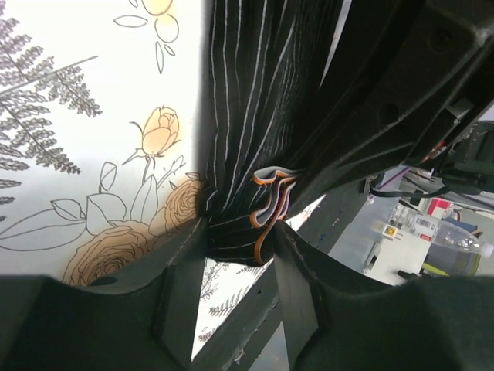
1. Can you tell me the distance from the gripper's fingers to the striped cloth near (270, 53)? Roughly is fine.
8 cm
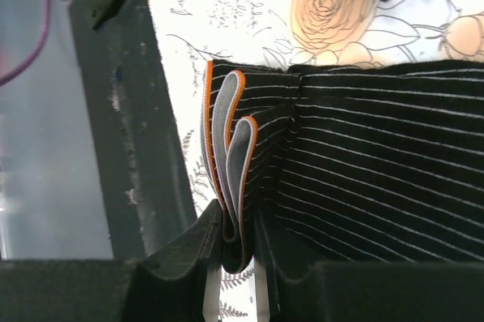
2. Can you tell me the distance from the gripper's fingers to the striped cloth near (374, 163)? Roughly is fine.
6 cm
